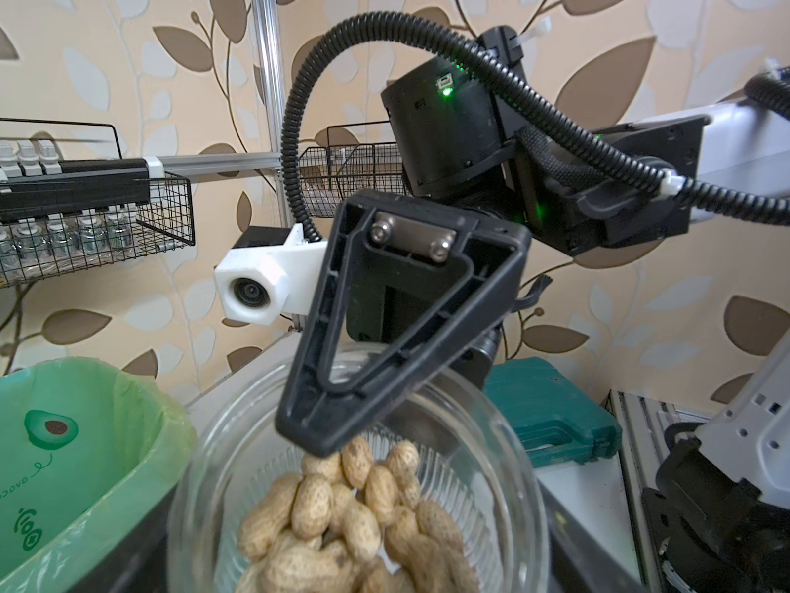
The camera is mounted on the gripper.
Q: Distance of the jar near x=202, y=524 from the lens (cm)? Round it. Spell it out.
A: Eight centimetres
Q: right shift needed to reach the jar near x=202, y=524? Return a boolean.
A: False
